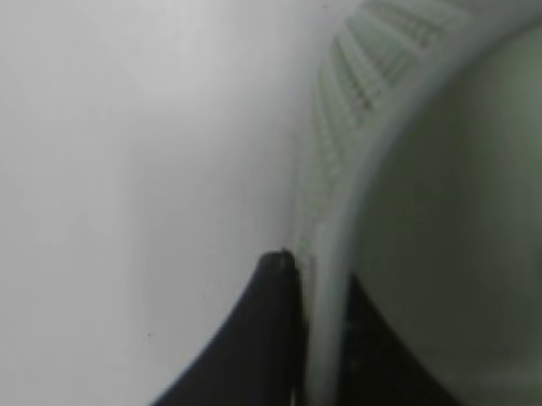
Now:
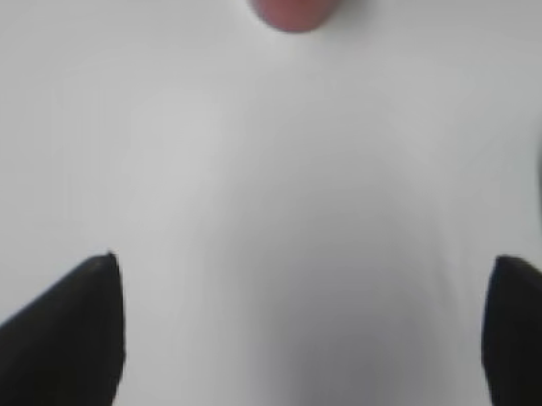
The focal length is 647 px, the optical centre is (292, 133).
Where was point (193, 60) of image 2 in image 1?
out of view
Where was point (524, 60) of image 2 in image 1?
out of view
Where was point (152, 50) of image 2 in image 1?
out of view
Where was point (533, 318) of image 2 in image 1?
on the gripper
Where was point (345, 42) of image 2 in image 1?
out of view
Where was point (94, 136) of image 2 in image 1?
out of view
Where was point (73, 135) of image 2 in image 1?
out of view
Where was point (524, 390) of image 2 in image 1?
on the gripper
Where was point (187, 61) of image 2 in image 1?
out of view
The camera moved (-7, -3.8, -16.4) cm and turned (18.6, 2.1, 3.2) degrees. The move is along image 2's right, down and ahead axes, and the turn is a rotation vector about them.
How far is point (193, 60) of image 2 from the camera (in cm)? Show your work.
Match in image 1: out of view, so can't triangulate
Depth ≈ 38.2 cm
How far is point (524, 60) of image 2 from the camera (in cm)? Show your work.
Match in image 1: out of view, so can't triangulate
Depth ≈ 38.0 cm
